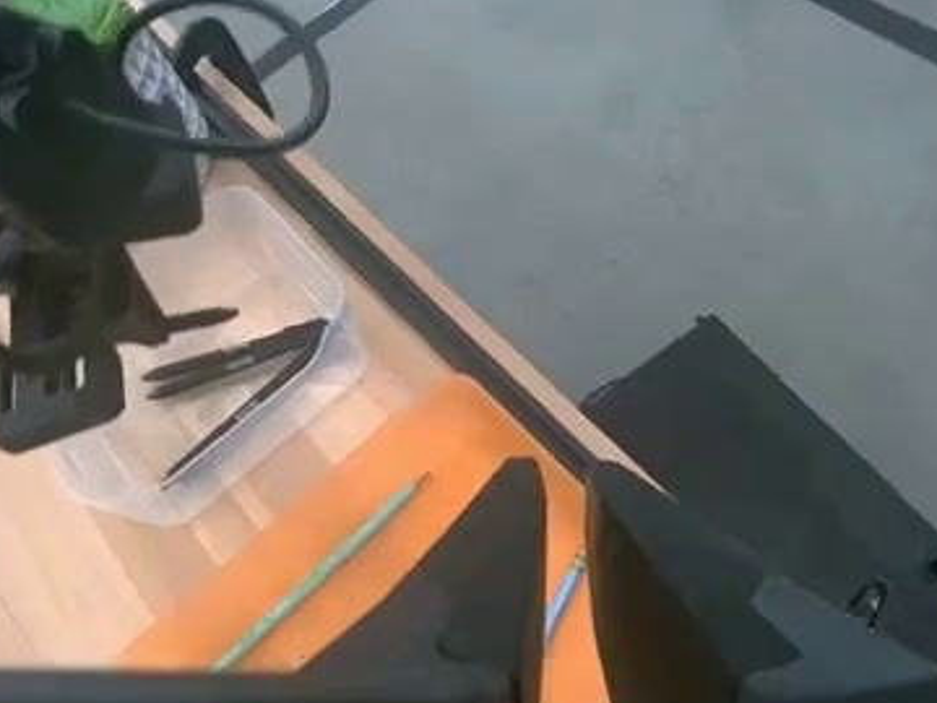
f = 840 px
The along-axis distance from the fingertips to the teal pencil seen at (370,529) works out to 34.3 cm.
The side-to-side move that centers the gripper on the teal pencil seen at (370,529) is 6.9 cm to the left.
